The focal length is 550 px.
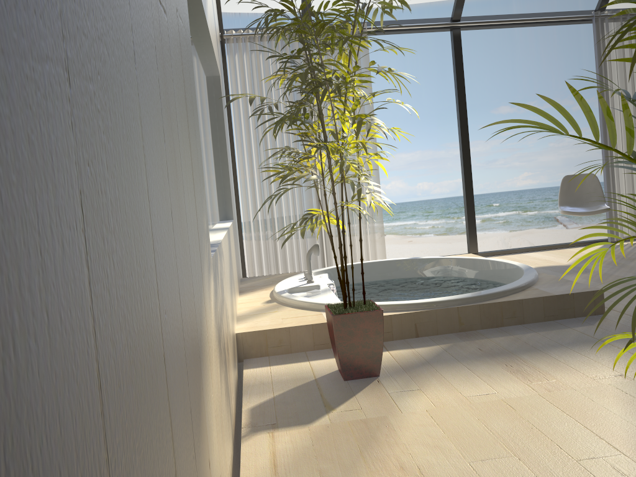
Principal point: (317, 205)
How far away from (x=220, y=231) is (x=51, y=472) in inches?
92.8

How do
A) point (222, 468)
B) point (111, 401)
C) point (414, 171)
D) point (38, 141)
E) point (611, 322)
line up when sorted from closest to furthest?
1. point (38, 141)
2. point (111, 401)
3. point (222, 468)
4. point (611, 322)
5. point (414, 171)

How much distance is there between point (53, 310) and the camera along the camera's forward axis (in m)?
0.32

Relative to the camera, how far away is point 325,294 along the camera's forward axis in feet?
10.6

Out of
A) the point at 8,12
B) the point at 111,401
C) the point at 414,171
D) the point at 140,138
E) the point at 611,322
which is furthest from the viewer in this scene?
the point at 414,171

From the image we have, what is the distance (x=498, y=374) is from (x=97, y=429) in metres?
1.93

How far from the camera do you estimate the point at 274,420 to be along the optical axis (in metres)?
1.82

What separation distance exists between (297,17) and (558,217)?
1434 cm

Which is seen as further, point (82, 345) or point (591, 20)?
point (591, 20)

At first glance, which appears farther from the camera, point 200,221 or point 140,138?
point 200,221

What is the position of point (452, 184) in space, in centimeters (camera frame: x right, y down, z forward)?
(372, -59, 1520)

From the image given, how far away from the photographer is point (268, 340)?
8.31 ft

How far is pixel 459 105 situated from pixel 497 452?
383 centimetres

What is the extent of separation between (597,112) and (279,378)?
48.4 feet

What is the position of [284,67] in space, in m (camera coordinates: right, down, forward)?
(-0.12, -0.51, 2.03)

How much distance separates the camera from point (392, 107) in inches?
598

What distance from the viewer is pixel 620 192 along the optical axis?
4963 mm

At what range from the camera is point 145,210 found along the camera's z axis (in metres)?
0.62

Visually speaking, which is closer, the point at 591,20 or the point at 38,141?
the point at 38,141

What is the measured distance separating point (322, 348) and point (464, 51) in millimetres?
13959

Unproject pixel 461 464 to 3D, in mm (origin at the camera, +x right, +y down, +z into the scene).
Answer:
(375, 679, 1442)

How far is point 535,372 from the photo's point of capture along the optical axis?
204cm

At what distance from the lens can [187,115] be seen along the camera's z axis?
122 cm
